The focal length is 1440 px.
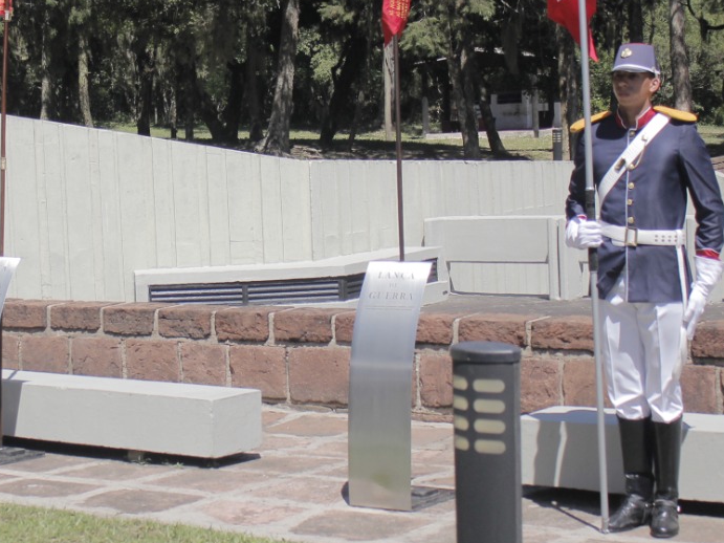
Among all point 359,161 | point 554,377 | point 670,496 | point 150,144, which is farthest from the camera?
point 359,161

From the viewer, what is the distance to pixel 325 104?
61.7 meters

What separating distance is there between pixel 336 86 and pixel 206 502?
1484 inches

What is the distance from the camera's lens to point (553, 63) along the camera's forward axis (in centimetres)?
4316

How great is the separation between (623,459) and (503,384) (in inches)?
116

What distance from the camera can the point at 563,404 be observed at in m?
8.13

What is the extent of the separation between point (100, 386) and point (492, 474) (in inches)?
194

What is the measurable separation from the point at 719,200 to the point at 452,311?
3001 mm

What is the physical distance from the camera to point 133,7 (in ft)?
124

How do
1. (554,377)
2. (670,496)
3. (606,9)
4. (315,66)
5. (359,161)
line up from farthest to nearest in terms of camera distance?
(315,66)
(606,9)
(359,161)
(554,377)
(670,496)

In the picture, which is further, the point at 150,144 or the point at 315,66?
the point at 315,66

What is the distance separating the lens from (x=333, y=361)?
8978 millimetres

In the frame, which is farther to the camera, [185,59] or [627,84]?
[185,59]

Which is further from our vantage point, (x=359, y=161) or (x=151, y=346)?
(x=359, y=161)

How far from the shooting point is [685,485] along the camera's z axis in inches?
250

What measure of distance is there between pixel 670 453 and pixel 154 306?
4348mm

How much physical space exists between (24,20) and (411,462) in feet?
93.5

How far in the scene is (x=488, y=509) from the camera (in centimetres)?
346

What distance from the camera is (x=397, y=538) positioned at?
605 cm

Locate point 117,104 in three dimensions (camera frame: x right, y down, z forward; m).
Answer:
(-12.43, -8.53, 72.60)

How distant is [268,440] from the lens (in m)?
8.33

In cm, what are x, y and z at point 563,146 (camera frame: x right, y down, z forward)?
(421, -265, 3106)

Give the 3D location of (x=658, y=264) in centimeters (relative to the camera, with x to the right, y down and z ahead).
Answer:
(121, -3, 610)
